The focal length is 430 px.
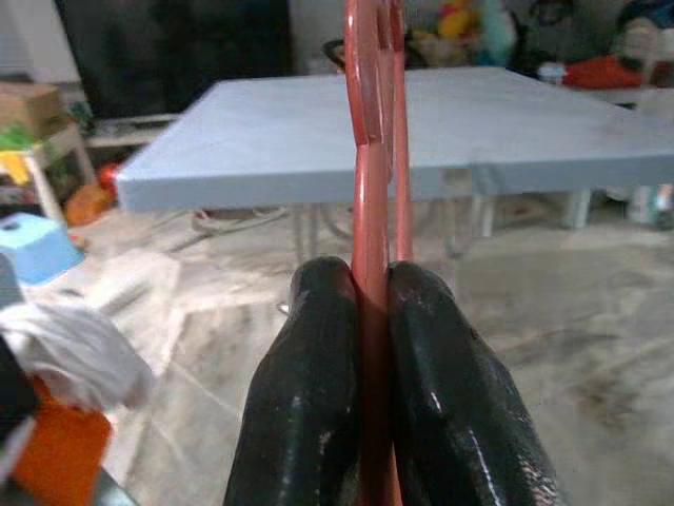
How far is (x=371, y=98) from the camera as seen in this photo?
0.320 ft

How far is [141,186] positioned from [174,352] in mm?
908

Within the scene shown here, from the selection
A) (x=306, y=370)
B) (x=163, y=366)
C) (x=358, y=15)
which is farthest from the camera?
(x=163, y=366)

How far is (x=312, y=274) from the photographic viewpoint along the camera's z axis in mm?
83

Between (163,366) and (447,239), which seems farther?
(163,366)

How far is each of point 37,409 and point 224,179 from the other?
27.9cm

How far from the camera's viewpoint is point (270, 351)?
0.069m

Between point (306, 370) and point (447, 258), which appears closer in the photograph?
point (306, 370)

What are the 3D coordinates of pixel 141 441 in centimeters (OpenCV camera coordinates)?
(-47.5, 44.6, 100.7)

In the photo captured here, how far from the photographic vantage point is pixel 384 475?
0.074m

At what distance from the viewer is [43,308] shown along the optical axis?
0.453 metres

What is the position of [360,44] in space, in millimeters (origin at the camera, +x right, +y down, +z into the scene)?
(4, -47, 97)

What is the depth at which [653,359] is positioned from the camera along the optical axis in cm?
116.0

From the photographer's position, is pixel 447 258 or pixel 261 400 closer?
pixel 261 400

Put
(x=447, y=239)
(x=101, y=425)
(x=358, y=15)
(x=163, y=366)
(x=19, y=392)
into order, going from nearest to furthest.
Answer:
(x=358, y=15) → (x=19, y=392) → (x=101, y=425) → (x=447, y=239) → (x=163, y=366)

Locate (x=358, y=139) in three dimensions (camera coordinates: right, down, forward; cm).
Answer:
(0.4, -2.6, 9.9)

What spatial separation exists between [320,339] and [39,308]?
500mm

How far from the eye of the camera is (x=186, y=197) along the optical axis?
472mm

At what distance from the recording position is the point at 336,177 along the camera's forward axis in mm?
472

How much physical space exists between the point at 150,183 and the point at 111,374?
0.715 feet

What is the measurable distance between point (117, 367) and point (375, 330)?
50.4 centimetres

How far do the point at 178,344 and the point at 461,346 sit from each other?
1.338 m

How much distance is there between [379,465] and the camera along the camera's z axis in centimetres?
7.4
